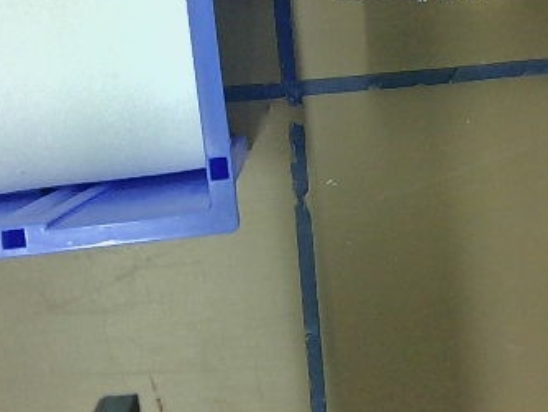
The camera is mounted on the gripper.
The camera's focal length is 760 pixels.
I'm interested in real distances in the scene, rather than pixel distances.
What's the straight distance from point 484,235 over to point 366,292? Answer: About 3.3 inches
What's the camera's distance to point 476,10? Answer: About 18.2 inches
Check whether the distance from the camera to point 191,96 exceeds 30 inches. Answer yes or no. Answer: No
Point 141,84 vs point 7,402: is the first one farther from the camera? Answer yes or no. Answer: No
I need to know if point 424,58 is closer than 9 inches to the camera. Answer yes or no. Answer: No
